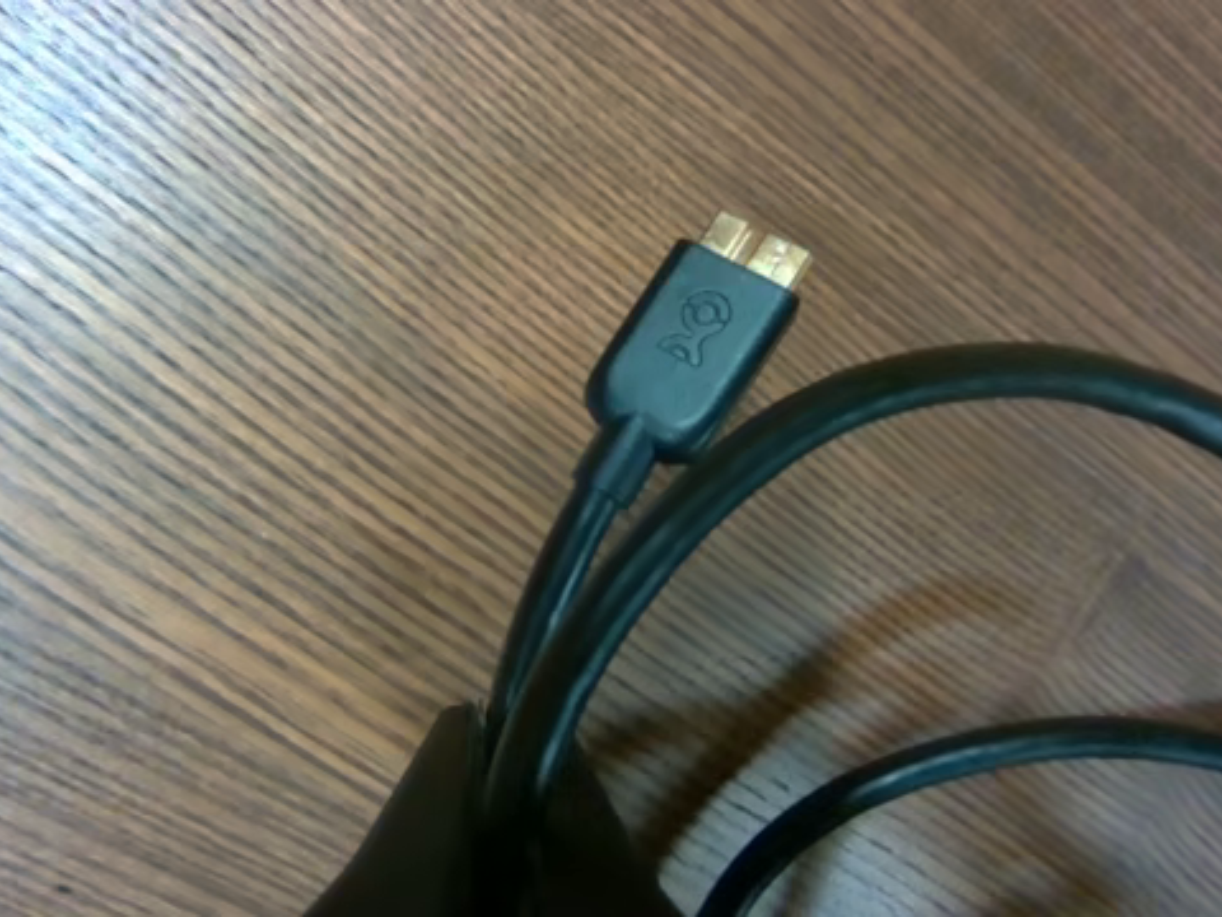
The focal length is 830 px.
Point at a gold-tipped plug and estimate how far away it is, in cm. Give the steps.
Pixel: (770, 255)
Opposite edges: (712, 227), (803, 272)
Apparent span = √((803 - 712)² + (272 - 227)²) = 102 px
Actual span ≈ 1.1 cm
Depth = focal length × actual span / apparent span = 830 × 1.1 / 102 = 9.0 cm
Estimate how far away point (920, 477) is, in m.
0.13
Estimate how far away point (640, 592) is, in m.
0.08
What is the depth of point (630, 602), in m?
0.08
